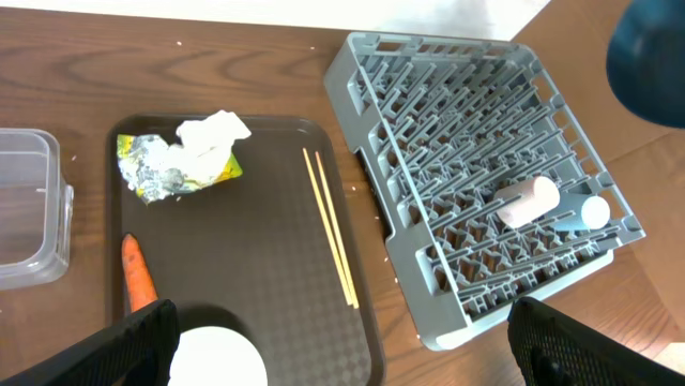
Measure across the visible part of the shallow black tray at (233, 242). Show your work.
True size ≈ 30.5 cm
Opposite edges: (108, 250), (356, 250)
Apparent size = 356 − 108 = 248 px
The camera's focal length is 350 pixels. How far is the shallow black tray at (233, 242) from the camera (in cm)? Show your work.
Depth = focal length × true size / apparent size = 350 × 30.5 / 248 = 43.0 cm
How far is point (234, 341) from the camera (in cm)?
36.2
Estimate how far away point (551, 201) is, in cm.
57.0
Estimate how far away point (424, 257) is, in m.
0.478
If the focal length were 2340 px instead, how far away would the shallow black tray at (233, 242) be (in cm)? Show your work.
Depth = focal length × true size / apparent size = 2340 × 30.5 / 248 = 287.8 cm
